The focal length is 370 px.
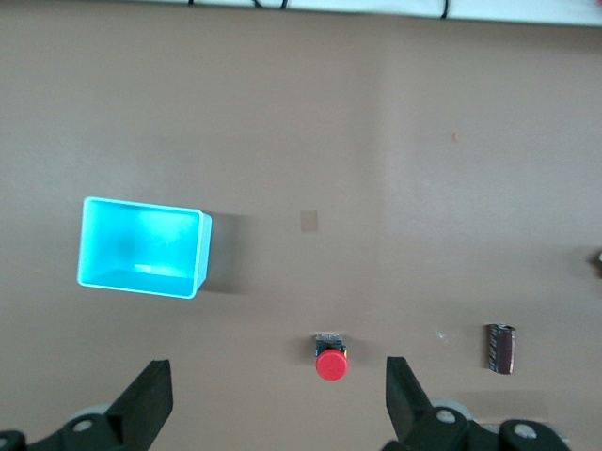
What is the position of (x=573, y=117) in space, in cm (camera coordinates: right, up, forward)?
(36.7, 15.2, 49.2)

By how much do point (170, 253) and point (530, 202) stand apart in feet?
1.644

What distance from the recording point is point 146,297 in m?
0.509

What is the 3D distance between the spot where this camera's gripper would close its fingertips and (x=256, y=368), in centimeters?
37.8

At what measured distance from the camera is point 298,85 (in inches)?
19.40

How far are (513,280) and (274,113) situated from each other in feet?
1.322

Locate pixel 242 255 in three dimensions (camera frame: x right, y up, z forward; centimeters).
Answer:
(-8.5, -3.5, 50.5)

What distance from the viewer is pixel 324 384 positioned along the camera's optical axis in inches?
20.21

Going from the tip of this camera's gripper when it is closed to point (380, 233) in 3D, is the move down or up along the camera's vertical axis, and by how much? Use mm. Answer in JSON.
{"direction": "up", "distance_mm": 57}

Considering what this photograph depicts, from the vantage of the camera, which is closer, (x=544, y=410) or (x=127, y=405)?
(x=127, y=405)

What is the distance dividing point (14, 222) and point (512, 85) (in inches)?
28.02

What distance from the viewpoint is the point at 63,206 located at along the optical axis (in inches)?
19.82

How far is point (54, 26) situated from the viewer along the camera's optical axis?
0.492 metres

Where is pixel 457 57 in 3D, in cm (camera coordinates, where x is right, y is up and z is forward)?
(20.8, 23.3, 48.9)

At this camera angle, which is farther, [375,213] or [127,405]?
[375,213]

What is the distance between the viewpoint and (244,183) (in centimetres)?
50.0

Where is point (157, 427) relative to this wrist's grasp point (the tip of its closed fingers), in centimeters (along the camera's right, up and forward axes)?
(-4.5, -1.2, -2.9)

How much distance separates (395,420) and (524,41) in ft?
1.796

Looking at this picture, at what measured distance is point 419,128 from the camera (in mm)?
494

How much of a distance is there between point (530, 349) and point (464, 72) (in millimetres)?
396

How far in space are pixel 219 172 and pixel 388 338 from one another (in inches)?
12.98

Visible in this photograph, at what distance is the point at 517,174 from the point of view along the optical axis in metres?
0.496

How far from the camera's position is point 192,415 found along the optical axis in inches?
20.32

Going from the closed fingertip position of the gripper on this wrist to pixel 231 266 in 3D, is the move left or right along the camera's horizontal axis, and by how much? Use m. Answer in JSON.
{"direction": "left", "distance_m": 0.090}

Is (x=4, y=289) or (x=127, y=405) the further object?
(x=4, y=289)
